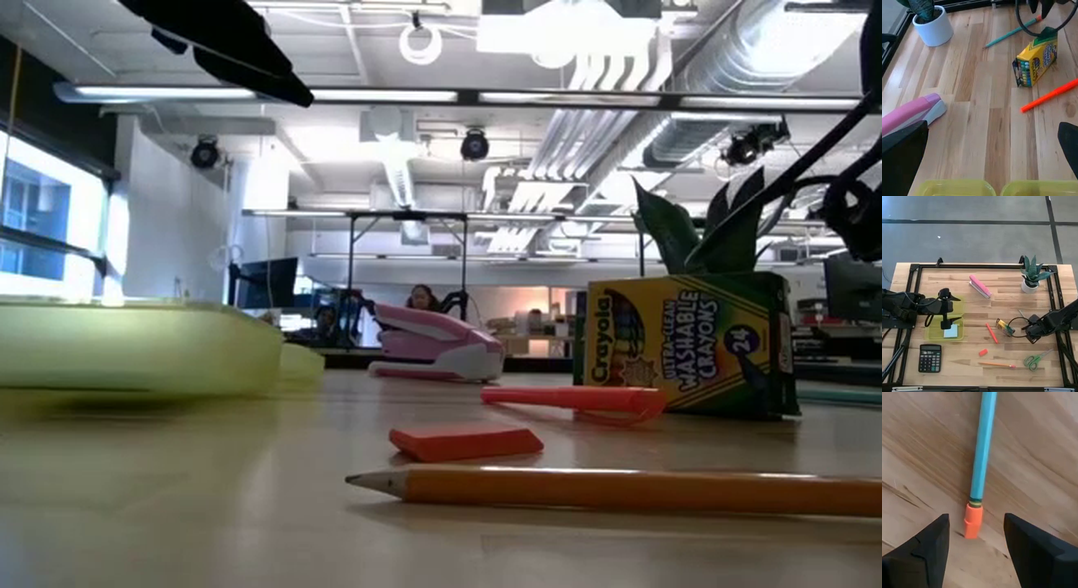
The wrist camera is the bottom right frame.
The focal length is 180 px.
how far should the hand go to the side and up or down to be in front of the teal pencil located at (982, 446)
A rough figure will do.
Just 1 mm to the right and 43 mm up.
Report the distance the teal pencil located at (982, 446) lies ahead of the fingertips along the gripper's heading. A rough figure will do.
Close to 15 mm.
